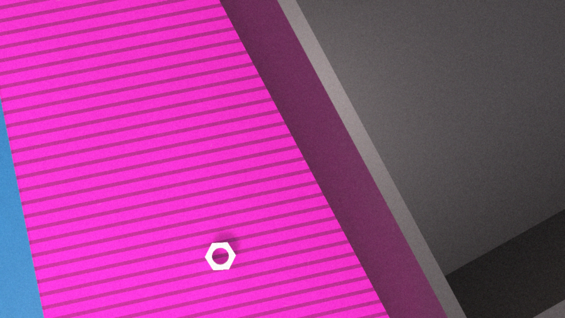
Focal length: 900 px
- distance from camera to the nut at <222, 265> (centimeters): 65.0
- distance from camera to the surface at <404, 119> (centimeters): 67.4
- distance from camera to the surface at <460, 197> (centimeters): 67.4
- distance from camera to the surface at <2, 200> (centimeters): 129.0
- distance from camera to the surface at <303, 253> (centimeters): 66.5
- distance from camera to the surface at <128, 263> (centimeters): 65.5
- lens-to-surface at <551, 69> distance (centimeters): 68.5
- straight-line distance the surface at <404, 119> to the nut at <222, 265> (centimeters): 17.4
